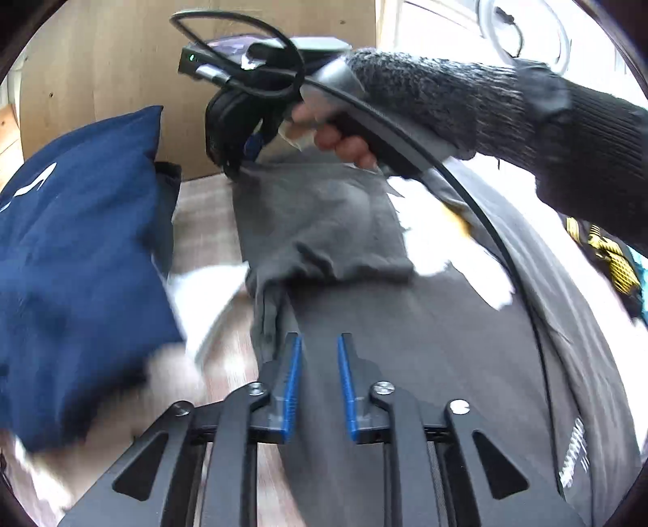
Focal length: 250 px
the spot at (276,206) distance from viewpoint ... 22.1 centimeters
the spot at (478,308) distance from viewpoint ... 17.9 centimeters
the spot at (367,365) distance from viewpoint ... 9.5 centimeters
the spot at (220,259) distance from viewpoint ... 19.2 centimeters
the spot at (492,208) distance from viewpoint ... 25.6 centimeters
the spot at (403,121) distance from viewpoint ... 10.1 centimeters
